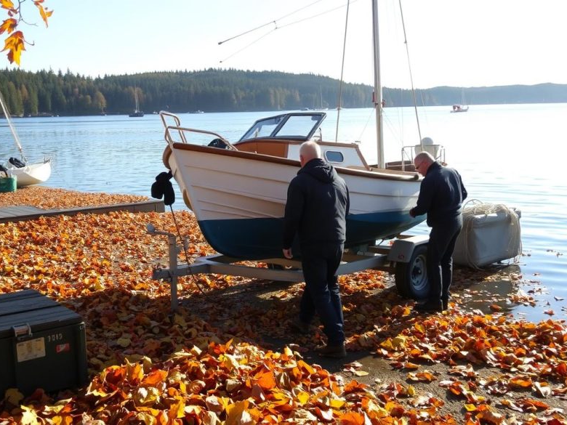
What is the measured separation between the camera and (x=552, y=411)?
532cm

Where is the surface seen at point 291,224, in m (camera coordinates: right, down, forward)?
(0.07, 0.11, 6.47)

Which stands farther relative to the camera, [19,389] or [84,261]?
[84,261]

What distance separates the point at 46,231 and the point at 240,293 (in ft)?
16.5

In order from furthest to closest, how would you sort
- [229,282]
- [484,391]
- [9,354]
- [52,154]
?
[52,154]
[229,282]
[484,391]
[9,354]

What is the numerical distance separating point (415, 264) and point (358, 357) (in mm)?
2744

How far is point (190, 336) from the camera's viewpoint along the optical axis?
6640 mm

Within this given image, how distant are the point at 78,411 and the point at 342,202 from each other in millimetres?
3275

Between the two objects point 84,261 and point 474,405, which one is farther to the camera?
point 84,261

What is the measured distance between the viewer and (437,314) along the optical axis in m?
8.36

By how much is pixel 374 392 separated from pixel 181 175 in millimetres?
3484

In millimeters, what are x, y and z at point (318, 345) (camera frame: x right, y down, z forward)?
(361, 1369, 6927)

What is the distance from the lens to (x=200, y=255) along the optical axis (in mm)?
11431

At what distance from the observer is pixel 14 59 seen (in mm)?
5138

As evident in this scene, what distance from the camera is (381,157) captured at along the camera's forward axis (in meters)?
12.2

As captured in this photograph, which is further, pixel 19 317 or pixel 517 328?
pixel 517 328

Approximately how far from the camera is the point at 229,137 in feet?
231

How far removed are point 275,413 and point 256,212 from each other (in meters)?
3.69

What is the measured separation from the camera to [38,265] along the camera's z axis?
987 centimetres

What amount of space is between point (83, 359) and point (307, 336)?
2.84 meters

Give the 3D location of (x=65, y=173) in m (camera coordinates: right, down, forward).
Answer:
(-12.50, -2.21, 37.86)

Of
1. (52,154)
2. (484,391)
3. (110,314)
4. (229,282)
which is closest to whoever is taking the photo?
(484,391)

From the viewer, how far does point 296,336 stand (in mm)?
7245
